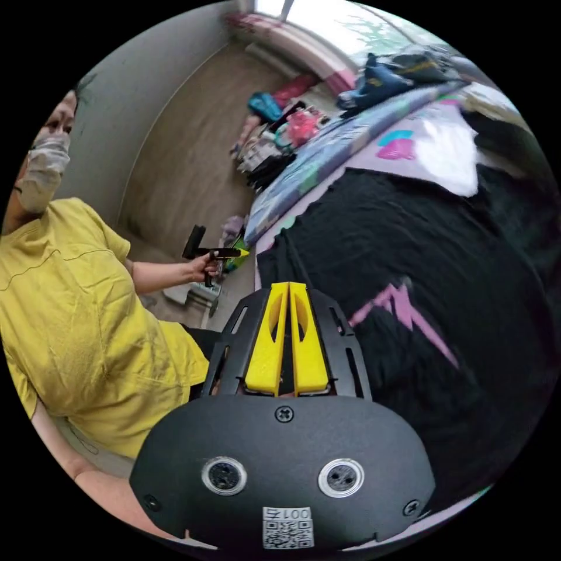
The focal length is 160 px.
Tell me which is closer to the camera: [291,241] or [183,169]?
[291,241]

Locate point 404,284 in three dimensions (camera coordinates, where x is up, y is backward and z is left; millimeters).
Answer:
(1, -200, -177)

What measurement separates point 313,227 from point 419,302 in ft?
1.138

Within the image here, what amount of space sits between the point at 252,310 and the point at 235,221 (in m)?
3.112

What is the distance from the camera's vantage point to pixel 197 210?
8.653 ft

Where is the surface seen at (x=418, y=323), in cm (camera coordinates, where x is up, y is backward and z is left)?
(-4.9, -16.3, -17.5)

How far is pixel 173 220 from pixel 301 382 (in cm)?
361.4

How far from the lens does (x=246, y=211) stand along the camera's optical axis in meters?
2.855

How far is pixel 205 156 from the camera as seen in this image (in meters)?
2.024

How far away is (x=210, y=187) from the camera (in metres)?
2.402

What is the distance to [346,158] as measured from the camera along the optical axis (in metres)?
0.505

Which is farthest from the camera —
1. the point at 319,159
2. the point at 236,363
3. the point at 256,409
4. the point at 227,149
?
the point at 227,149

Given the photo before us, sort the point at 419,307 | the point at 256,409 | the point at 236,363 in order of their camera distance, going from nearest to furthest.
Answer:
the point at 256,409
the point at 236,363
the point at 419,307

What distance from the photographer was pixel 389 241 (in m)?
0.247

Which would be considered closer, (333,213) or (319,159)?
(333,213)

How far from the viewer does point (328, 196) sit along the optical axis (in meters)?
0.471

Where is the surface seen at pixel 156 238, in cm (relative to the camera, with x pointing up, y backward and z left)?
(100.7, -287.3, 271.0)

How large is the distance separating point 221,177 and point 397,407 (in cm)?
315.7

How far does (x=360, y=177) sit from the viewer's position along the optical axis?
0.387 metres

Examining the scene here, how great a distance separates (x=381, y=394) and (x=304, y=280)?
273 mm

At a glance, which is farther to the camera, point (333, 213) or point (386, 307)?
point (333, 213)

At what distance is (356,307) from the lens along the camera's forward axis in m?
0.246

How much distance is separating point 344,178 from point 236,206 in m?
2.749
